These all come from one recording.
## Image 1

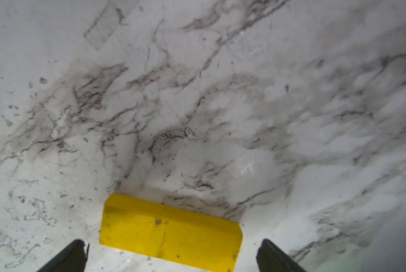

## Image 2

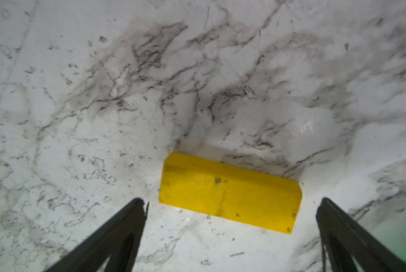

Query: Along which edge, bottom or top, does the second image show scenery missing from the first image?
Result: bottom
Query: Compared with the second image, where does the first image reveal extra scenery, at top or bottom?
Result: top
